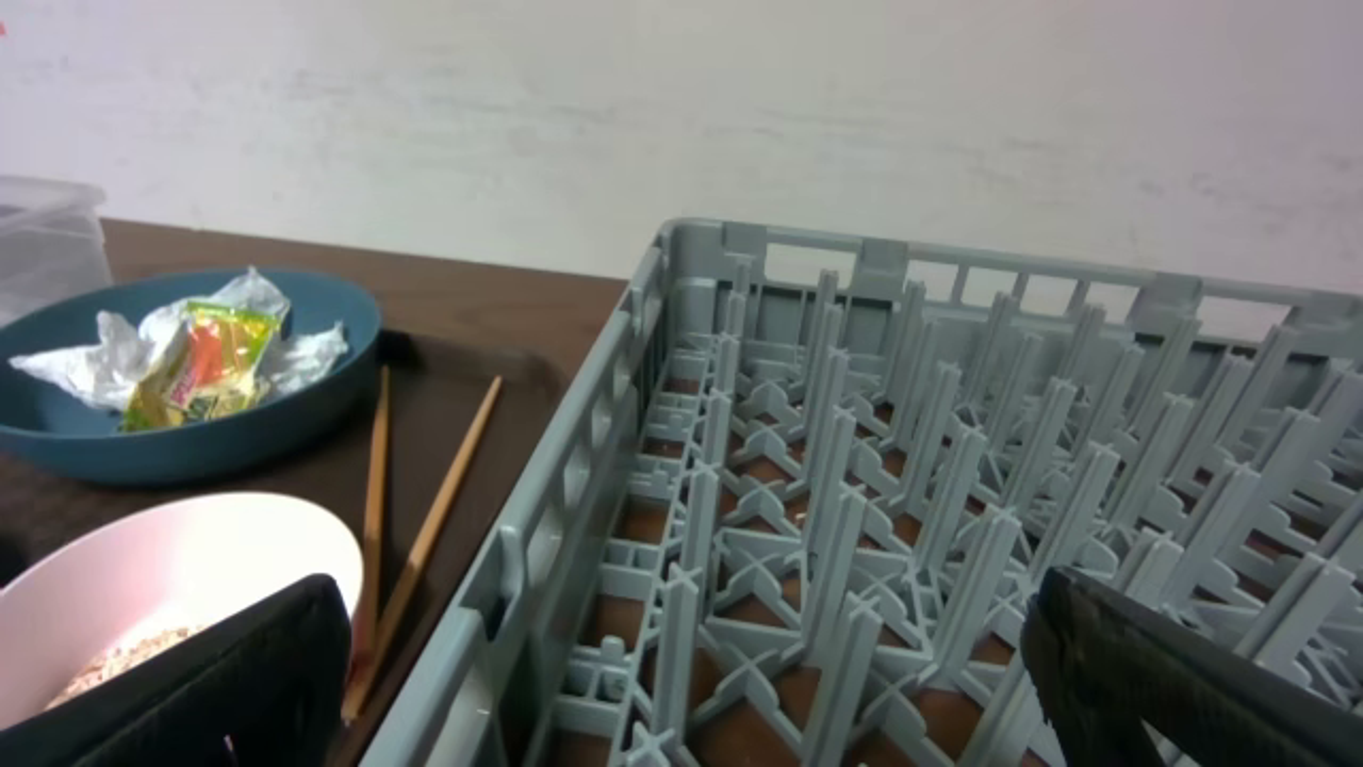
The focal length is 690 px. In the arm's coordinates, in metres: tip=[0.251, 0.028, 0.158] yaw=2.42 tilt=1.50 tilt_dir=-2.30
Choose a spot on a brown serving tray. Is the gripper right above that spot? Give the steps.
Brown serving tray: pixel (54, 508)
Spot straight below the gripper: below the picture
Offset right in the picture ≈ -0.297 m
Offset up in the picture ≈ 0.193 m
Picture right, in the arm's axes = (cos(yaw), sin(yaw)) = (cos(2.42), sin(2.42)) = (-0.751, 0.661)
Picture up, in the arm's axes = (-sin(yaw), cos(yaw)) = (-0.661, -0.751)
Move = offset right × picture right + offset up × picture up = -0.297 × (-0.751, 0.661) + 0.193 × (-0.661, -0.751) = (0.095, -0.341) m
New position = tip + move = (0.251, 0.028) + (0.095, -0.341) = (0.346, -0.313) m
Length of the move = √(0.095² + (-0.341)²) = 0.354 m
Lined up (within 0.02 m)? 0.354 ≥ 0.02, so no
